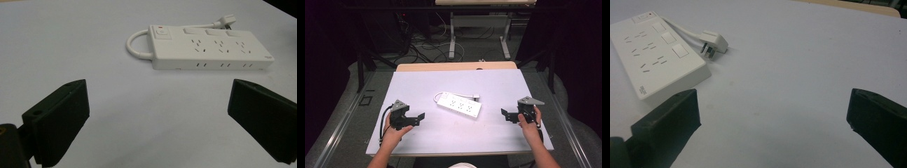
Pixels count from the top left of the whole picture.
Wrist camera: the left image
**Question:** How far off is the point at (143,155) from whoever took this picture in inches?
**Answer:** 6.4 inches.

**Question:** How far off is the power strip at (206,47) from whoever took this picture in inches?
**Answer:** 9.9 inches.

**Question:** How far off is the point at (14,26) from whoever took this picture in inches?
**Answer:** 9.8 inches.

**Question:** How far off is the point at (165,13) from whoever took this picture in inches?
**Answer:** 13.7 inches.

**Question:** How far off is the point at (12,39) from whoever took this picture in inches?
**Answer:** 9.1 inches.

